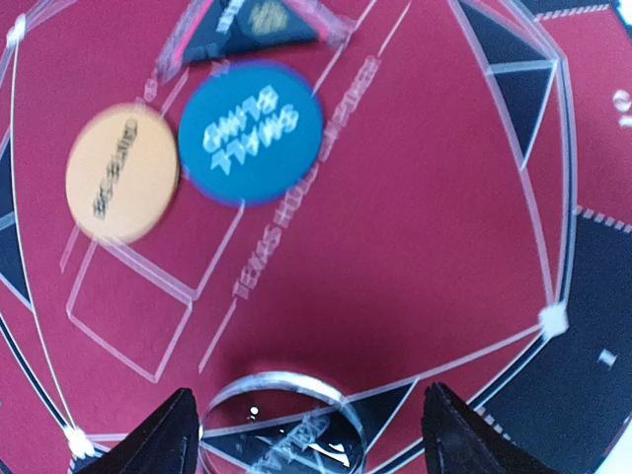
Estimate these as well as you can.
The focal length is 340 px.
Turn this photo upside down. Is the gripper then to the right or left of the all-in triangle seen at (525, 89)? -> Right
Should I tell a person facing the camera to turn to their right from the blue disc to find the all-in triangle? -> No
